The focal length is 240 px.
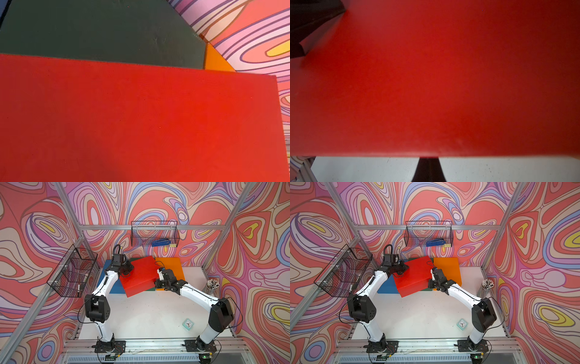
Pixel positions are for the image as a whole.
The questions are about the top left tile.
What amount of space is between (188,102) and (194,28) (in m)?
0.311

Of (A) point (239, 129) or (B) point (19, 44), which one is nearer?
(A) point (239, 129)

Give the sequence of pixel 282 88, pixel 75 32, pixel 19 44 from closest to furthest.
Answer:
pixel 19 44, pixel 75 32, pixel 282 88

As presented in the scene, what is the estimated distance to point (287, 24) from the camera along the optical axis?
366mm

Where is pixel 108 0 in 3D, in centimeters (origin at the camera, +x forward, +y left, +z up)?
(27.4, 3.9, 8.9)

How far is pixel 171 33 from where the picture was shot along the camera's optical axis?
351mm

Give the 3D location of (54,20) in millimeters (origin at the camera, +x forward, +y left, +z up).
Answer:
(223, 79, 57)

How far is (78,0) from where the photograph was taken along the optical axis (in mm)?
245

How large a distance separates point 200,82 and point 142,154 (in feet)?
0.158

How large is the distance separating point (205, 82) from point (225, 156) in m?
0.035

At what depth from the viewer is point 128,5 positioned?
0.296 metres

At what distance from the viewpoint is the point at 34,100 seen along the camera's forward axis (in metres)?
0.084

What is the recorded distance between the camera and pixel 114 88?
0.323ft

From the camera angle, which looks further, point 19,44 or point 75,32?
point 75,32

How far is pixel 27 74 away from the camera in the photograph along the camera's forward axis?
86 mm

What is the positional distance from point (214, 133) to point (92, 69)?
6.4cm

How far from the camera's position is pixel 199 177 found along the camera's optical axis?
10.5 cm
